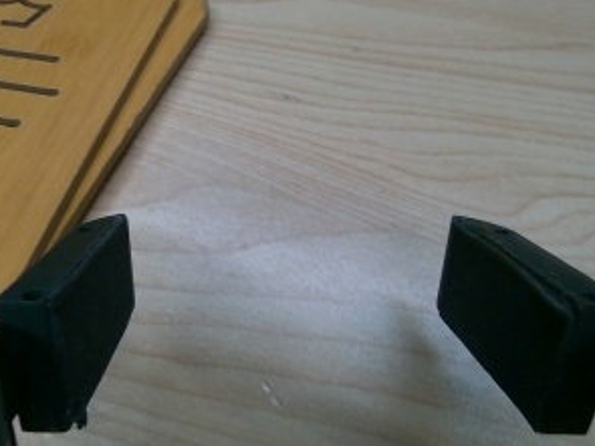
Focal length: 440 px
The surface at [541, 344] — depth? Roughly is fine. Say it as you would aloud. Seven centimetres.
I'd like to know which is nearer the camera: the surface at [315, 398] or the surface at [124, 243]. The surface at [124, 243].
How far does the surface at [349, 331] lie from the point of view of this shot? Roughly is fine. Say it as you would aloud. Twelve centimetres.
In this picture, how far from the camera is the surface at [83, 194]? Roughly is fine. Say it as you would aloud. Thirteen centimetres.
